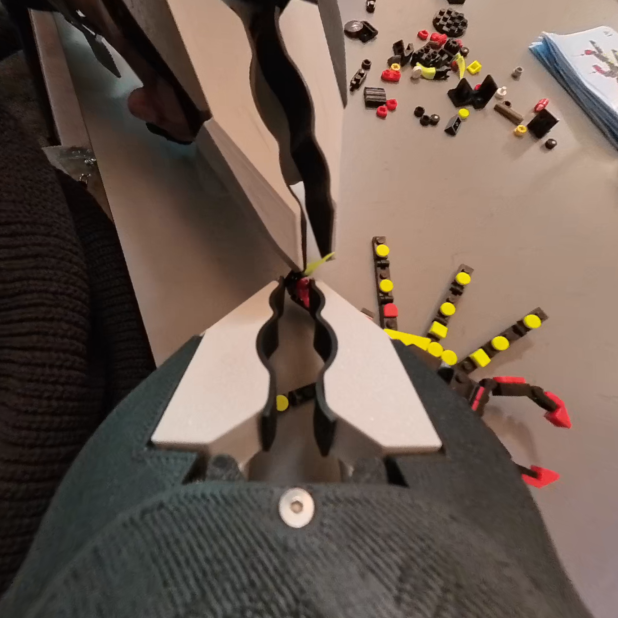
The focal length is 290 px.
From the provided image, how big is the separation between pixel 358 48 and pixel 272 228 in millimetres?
241

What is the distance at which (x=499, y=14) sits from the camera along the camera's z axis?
287 millimetres

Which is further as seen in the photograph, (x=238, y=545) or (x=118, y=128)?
(x=118, y=128)

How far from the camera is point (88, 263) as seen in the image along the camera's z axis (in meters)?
0.169

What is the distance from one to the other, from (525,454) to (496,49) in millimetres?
340

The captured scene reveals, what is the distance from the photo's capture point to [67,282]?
13.4cm

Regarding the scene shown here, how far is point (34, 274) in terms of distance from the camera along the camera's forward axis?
0.418 ft

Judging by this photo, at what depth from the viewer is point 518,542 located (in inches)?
2.00

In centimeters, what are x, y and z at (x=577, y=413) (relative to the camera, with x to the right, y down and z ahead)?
(16.1, 6.2, 18.2)

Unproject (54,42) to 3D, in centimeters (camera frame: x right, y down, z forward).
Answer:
(-47.9, -50.1, 52.1)

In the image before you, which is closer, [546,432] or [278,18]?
[278,18]

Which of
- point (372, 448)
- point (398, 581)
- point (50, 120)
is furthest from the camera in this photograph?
point (50, 120)

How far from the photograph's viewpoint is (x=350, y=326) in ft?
0.329

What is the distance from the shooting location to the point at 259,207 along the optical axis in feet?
0.364

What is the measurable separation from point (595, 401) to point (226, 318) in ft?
0.745

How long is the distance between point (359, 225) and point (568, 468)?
0.188 metres

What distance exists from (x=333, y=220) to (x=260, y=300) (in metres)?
0.048

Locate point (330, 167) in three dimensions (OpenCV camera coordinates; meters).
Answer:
(0.009, -0.060, 0.123)

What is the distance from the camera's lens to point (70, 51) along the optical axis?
20.9 cm

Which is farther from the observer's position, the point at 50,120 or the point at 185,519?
the point at 50,120

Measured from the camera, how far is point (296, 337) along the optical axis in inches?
6.78

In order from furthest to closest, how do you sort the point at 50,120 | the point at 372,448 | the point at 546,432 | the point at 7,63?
the point at 7,63 > the point at 50,120 > the point at 546,432 > the point at 372,448

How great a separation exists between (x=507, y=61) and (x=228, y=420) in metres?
0.379
